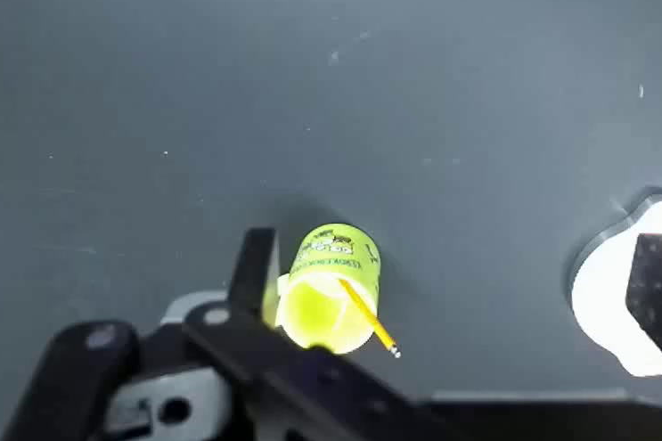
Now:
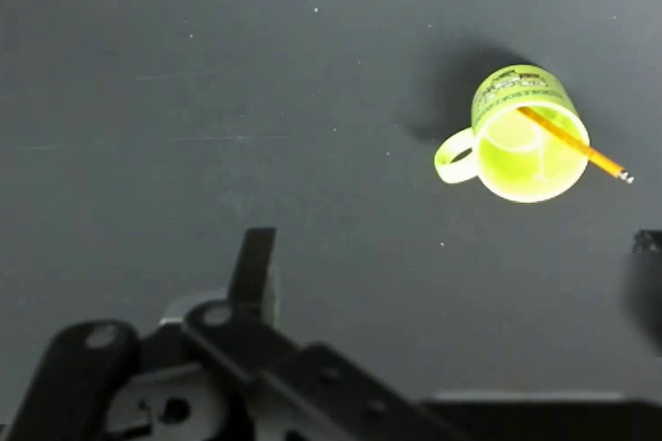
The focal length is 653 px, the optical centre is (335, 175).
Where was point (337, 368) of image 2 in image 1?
on the gripper
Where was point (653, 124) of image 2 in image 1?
[451, 287]
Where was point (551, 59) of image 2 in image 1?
[364, 220]
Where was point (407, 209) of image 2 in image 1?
hidden
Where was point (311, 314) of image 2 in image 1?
hidden
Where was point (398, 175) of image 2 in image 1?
hidden
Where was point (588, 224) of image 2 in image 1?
[396, 363]
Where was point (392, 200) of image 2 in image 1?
hidden
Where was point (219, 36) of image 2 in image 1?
[75, 162]
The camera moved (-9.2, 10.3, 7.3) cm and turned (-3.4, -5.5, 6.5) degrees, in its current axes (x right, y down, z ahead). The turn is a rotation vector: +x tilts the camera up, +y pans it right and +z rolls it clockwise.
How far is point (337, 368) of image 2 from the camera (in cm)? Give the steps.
Same point in image 1: it moves with the camera, so can't triangulate
Depth ≈ 9.3 cm
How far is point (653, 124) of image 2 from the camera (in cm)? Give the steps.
Same point in image 1: (451, 287)
Lens distortion: small
Corrected for the turn = (451, 287) rotated by (3.4, 5.5, -6.5) degrees = (526, 232)
Disparity in x = 526 - 653 = -127 px
Pixels from centre = 526 - 335 = 191 px
Depth = (focal length · move right - pixels from centre · move ahead) / disparity = (653 · (-9.2) - 191 · 7.3) / (-127) = (-6007.6 - 1394.3) / (-127) = -7401.9 / (-127) = 58.3 cm
